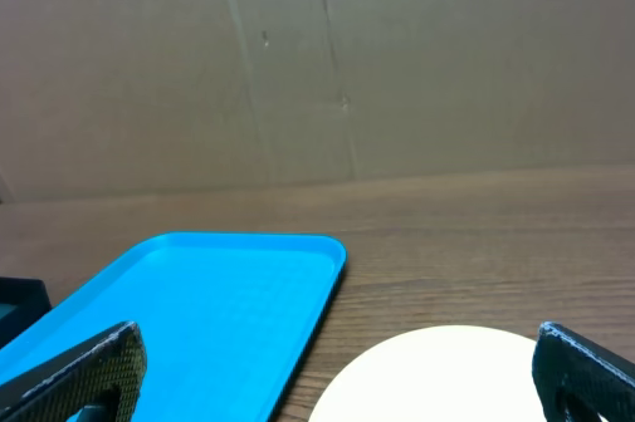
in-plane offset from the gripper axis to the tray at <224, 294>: left by 12.0 cm, down by 20.2 cm
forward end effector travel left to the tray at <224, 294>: 27.3 cm
